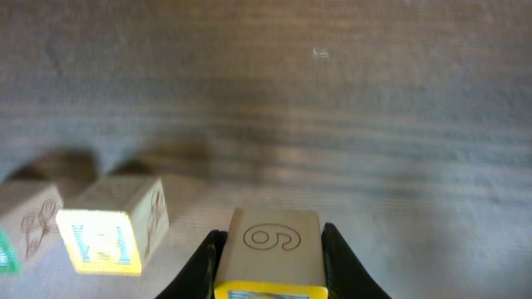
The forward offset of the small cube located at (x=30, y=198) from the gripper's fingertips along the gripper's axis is 2.9 cm.
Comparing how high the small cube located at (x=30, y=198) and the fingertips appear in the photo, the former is higher.
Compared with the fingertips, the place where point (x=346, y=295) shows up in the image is lower.
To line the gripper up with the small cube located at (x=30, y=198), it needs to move 10.8 cm left.
